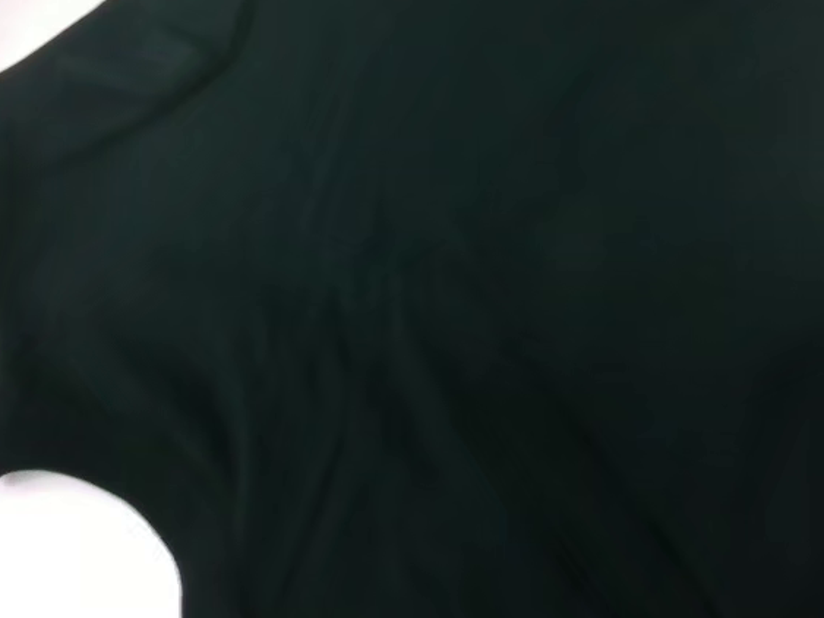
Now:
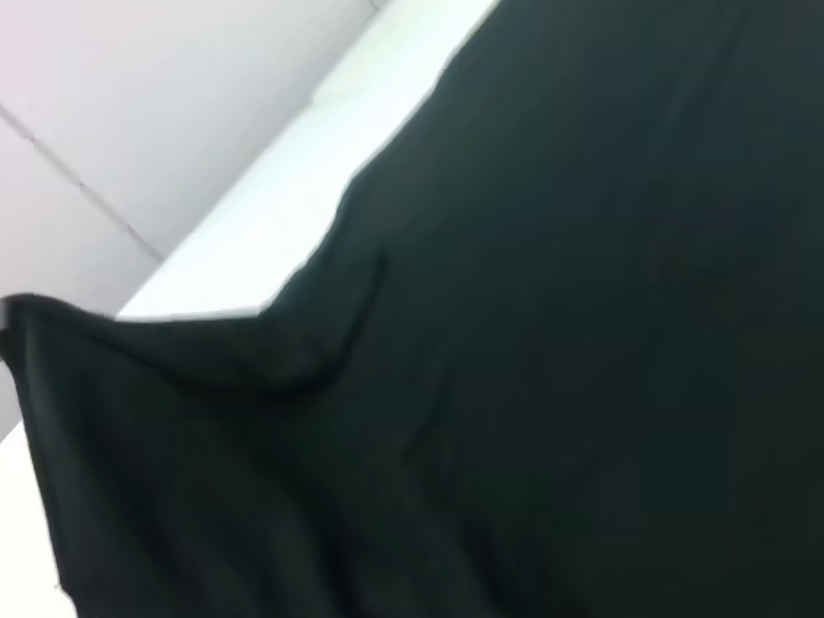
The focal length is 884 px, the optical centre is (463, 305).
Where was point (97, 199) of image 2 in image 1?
out of view
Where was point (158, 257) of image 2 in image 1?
out of view
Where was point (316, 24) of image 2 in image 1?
out of view
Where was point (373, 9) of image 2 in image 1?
out of view
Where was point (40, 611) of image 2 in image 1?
out of view
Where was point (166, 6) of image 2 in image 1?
out of view
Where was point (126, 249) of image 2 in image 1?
out of view
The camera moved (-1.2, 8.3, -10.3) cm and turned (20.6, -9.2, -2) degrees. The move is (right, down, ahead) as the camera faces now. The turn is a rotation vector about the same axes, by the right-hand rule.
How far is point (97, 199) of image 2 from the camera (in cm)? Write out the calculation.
Match in image 1: out of view, so can't triangulate
Estimated depth ≈ 93.1 cm
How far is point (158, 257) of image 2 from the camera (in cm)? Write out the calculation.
Match in image 1: out of view, so can't triangulate
Estimated depth ≈ 97.3 cm
